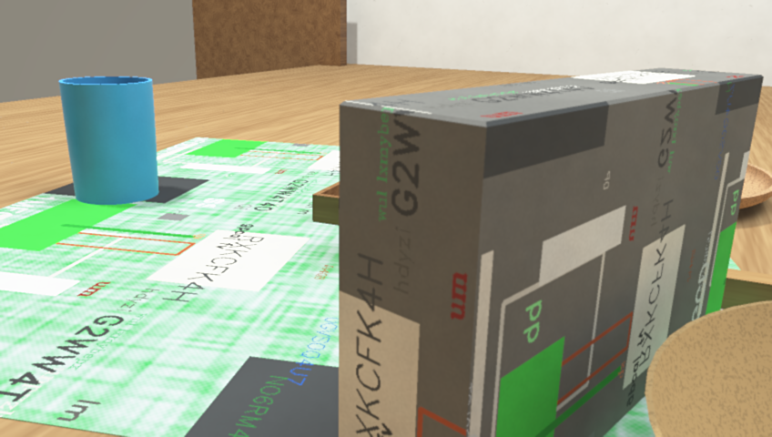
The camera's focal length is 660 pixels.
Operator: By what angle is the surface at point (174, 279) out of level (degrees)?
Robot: 0
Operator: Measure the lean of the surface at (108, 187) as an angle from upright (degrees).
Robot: 2
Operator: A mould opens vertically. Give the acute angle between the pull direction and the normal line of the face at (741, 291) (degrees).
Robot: 90
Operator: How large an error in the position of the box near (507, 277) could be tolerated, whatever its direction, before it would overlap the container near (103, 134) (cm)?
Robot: 29
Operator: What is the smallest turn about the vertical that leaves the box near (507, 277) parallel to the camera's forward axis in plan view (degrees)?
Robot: 42
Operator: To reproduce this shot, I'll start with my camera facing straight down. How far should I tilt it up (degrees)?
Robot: 73
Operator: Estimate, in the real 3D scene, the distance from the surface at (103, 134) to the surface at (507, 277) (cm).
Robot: 35
